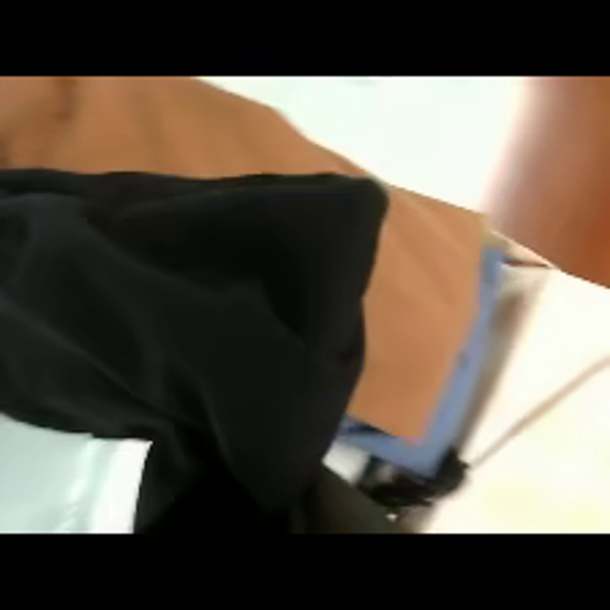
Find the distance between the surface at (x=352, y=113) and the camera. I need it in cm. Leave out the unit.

45.7

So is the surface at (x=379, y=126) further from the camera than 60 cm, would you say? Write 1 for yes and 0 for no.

0

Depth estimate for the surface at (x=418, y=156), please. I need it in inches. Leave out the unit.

18.3

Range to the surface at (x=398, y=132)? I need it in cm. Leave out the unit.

46.1

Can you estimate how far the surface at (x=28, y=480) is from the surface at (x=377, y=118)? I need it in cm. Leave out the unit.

37.7

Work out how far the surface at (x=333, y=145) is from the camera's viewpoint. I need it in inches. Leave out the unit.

18.0

